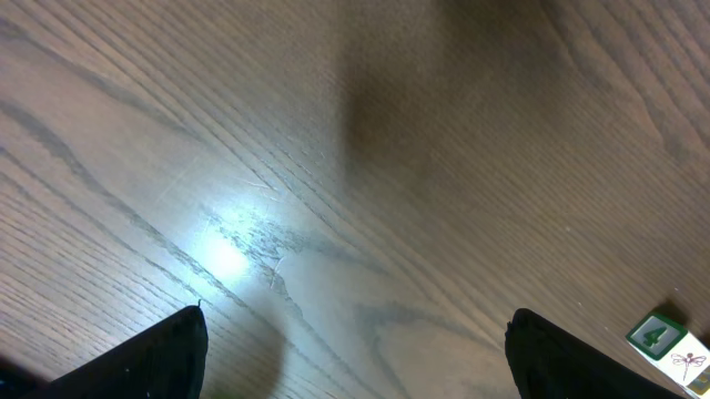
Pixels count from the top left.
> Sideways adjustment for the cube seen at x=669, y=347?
right 210 millimeters
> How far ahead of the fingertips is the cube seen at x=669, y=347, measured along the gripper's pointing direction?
102 millimeters
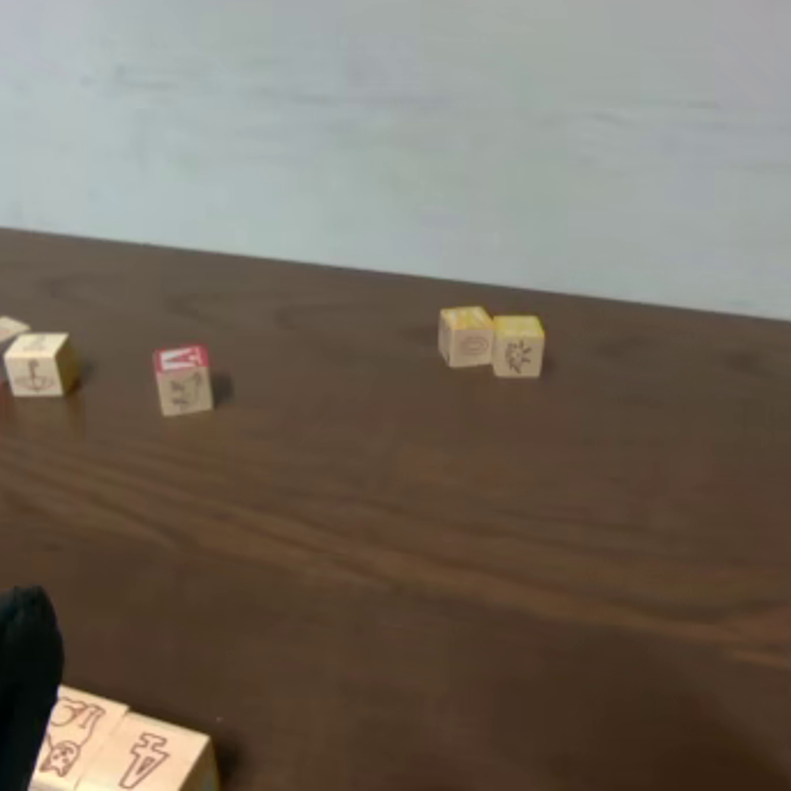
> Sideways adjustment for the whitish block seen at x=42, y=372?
left 220 millimeters
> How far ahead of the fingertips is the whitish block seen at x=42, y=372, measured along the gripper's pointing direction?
326 millimeters
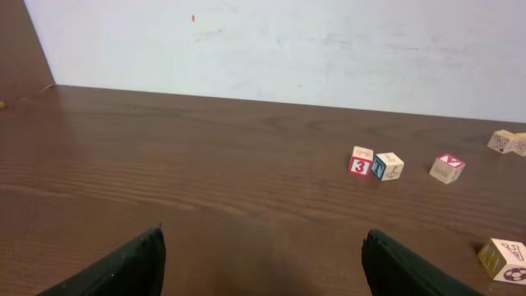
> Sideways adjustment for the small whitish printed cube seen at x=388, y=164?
right 172 millimeters
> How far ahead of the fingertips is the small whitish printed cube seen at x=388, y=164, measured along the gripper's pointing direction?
254 millimeters
